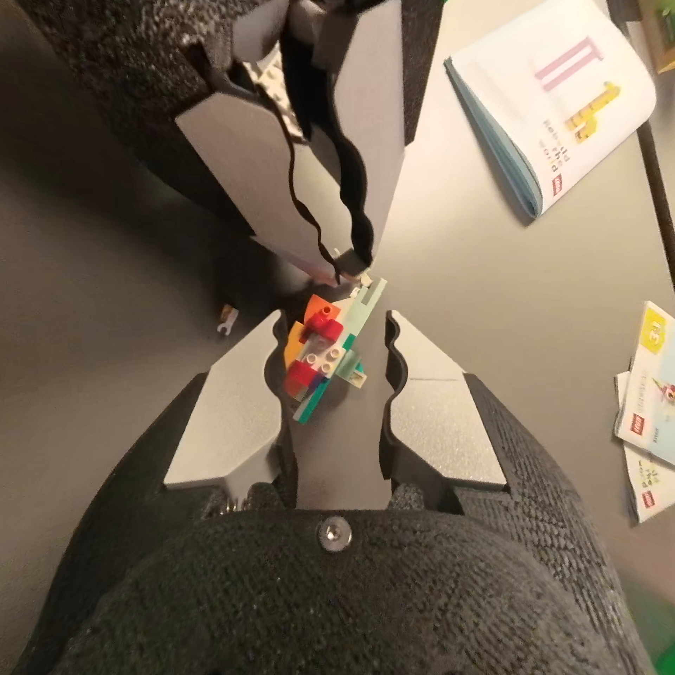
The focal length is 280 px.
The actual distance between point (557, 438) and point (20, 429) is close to 322 mm.
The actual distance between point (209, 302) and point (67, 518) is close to 113 mm.
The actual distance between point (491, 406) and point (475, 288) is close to 139 mm.
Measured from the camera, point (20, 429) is 120 mm away.
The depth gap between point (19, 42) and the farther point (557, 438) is 97 mm.
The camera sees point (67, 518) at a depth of 124 mm.
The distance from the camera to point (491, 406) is 80 mm.
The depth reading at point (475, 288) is 197 mm.
